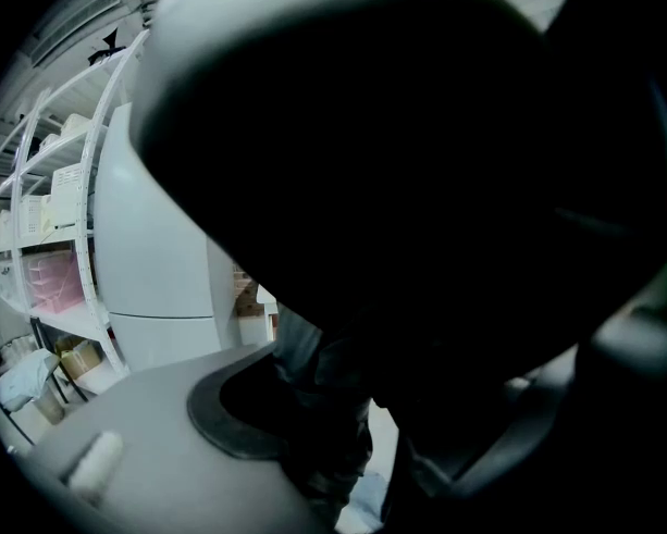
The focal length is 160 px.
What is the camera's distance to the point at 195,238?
439 mm

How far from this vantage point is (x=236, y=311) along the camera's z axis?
1054 millimetres

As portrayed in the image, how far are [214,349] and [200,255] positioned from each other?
383 millimetres

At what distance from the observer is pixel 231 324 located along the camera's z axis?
81.5 cm

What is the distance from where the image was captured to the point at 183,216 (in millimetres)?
407

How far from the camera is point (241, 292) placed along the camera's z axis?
1.092m

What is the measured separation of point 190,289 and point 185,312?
0.314 feet

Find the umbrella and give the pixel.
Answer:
(444, 236)

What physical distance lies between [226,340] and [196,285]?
1.157 feet

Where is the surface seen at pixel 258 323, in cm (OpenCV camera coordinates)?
(-57.6, 44.0, 117.0)

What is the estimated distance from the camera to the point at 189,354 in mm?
492

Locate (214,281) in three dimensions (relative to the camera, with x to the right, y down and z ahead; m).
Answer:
(-0.465, 0.059, 0.562)

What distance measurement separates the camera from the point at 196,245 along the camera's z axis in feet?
1.459

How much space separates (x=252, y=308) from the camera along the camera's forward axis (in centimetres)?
114.9
